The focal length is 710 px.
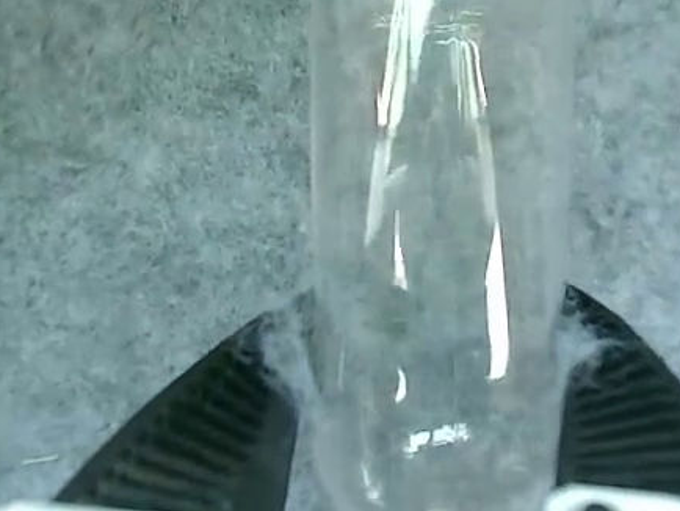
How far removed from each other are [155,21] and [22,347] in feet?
0.230

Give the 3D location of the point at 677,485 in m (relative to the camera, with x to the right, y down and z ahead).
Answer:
(0.039, 0.027, 0.084)

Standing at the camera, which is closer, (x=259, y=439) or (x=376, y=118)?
(x=259, y=439)

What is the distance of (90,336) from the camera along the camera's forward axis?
143 mm

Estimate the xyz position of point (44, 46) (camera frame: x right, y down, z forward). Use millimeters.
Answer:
(-59, -42, 142)

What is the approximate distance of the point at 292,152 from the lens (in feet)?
0.446

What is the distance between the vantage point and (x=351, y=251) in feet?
0.430

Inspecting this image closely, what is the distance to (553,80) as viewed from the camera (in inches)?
4.95

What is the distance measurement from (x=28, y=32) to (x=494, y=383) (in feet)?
0.372

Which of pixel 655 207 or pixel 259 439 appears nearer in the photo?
pixel 259 439

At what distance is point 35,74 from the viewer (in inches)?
5.59

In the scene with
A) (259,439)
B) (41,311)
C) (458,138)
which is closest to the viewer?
(259,439)

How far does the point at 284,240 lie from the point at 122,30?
5.3 centimetres

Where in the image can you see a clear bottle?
[437,148]

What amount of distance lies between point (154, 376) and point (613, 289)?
0.089 metres

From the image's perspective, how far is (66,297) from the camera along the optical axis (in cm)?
14.4

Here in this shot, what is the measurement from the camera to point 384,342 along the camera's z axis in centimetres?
12.9

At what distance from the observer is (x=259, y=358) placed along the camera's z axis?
114mm
